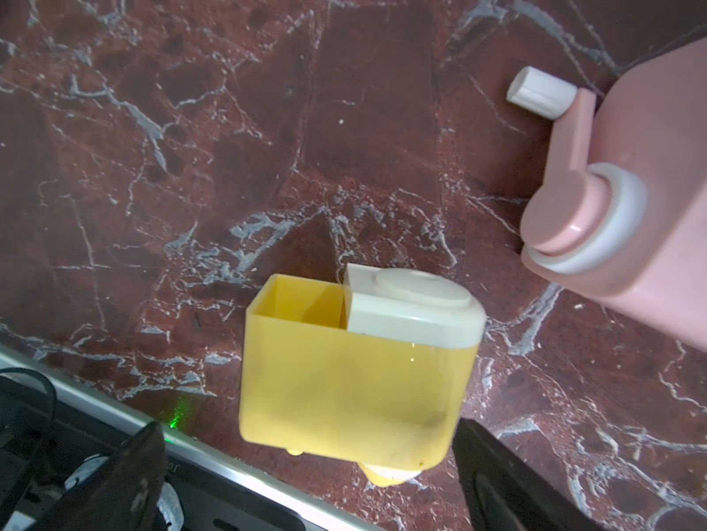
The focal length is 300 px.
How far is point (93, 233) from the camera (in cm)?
14.6
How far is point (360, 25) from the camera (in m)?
0.12
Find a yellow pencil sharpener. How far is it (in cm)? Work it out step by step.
Position in the image: (359, 355)
Edge pixels: (245, 334), (463, 396)
Size in pixels = √((463 - 245)² + (396 - 334)²) = 227 px
Real size ≈ 7.7 cm
Distance from the camera = focal length × real size / size in pixels = 300 × 7.7 / 227 = 10.2 cm
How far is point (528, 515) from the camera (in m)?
0.07
